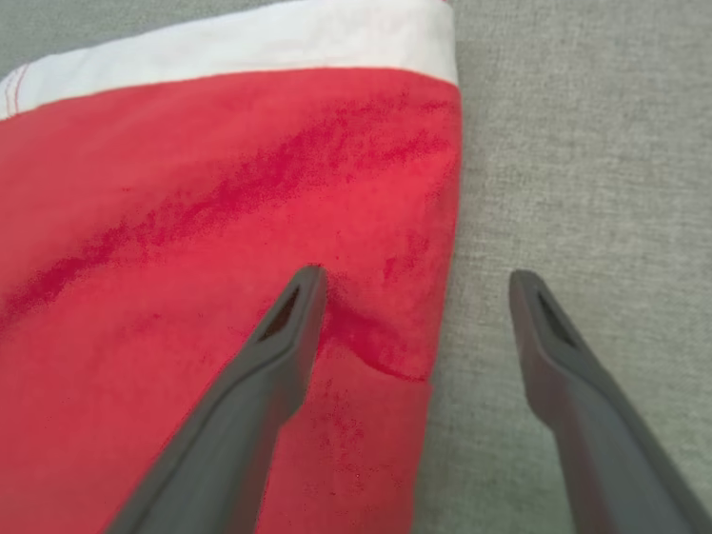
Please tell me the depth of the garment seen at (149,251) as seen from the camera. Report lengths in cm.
13.3
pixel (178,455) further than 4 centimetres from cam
Yep.
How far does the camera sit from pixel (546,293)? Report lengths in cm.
9.2
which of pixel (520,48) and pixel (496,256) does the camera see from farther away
pixel (520,48)
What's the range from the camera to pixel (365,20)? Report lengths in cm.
12.6
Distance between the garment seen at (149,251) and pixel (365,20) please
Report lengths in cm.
8.6
